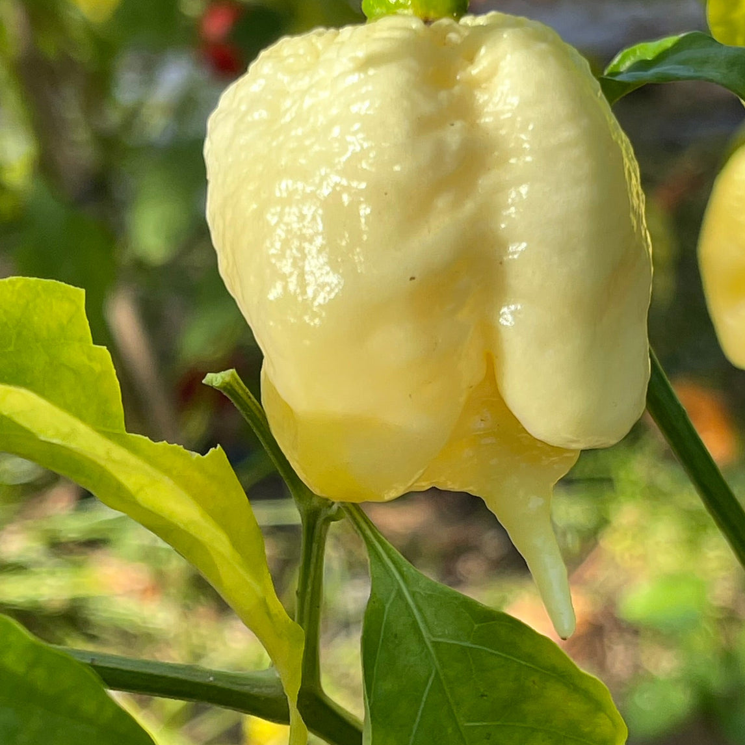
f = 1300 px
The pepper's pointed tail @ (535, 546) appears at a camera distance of 4.8 inches.
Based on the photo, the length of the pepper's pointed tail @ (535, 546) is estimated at 0.6 inches.
